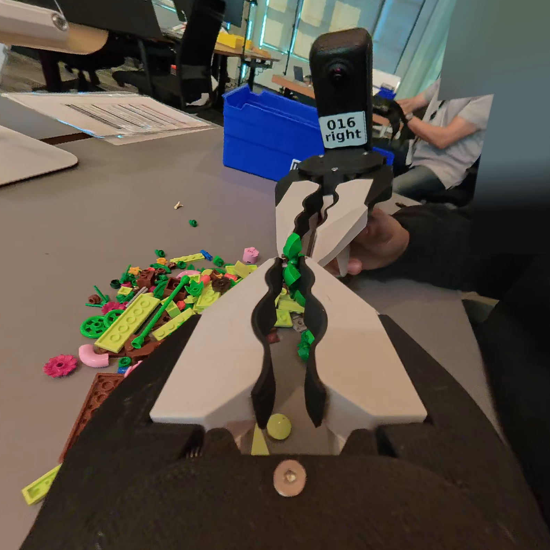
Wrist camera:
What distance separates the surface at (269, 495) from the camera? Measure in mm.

46 mm

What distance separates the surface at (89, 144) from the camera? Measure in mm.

431 mm

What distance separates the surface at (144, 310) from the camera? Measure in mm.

211 mm

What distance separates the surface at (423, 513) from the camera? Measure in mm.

42 mm

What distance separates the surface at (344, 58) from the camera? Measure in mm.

201 mm

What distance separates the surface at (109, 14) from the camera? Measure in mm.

321 mm

